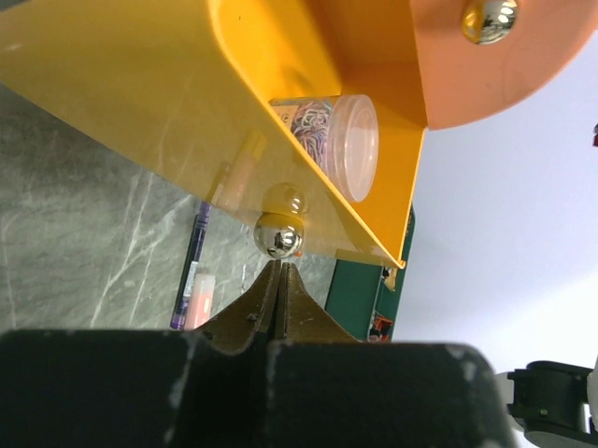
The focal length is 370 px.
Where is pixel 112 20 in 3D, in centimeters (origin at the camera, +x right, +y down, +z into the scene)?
(-3.4, -3.8, 6.7)

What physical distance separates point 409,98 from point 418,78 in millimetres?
15

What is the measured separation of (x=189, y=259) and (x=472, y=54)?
24.7 centimetres

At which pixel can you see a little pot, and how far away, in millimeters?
(338, 140), 182 millimeters

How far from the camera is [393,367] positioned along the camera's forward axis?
32 millimetres

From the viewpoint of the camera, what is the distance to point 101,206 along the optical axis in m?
0.234

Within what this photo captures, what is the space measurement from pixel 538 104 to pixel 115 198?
0.882 m

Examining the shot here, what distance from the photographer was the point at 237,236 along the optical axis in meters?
0.372

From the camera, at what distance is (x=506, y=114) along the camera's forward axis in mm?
815

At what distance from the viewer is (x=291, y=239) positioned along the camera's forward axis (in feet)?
0.540

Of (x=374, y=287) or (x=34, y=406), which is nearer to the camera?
(x=34, y=406)

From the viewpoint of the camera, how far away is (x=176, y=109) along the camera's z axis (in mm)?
88

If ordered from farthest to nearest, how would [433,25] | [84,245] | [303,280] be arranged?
[303,280] > [84,245] > [433,25]

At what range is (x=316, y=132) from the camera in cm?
18.6

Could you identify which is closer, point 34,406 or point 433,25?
point 34,406

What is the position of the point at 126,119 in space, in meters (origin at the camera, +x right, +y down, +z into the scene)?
(-0.048, -0.030, 0.101)

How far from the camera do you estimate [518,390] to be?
476mm

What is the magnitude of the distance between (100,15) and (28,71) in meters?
0.036
